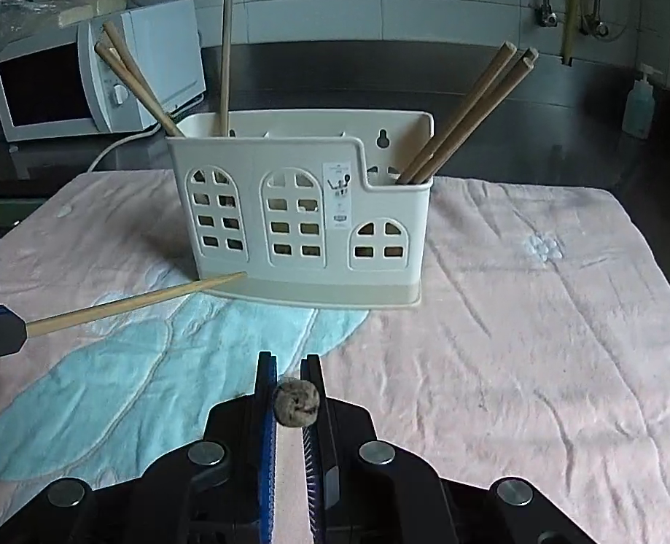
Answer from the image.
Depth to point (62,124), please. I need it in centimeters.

about 79.4 centimeters

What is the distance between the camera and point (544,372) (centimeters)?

about 30.0 centimeters

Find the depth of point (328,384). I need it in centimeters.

about 30.1 centimeters

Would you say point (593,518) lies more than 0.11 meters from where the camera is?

yes

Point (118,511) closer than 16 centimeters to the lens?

yes

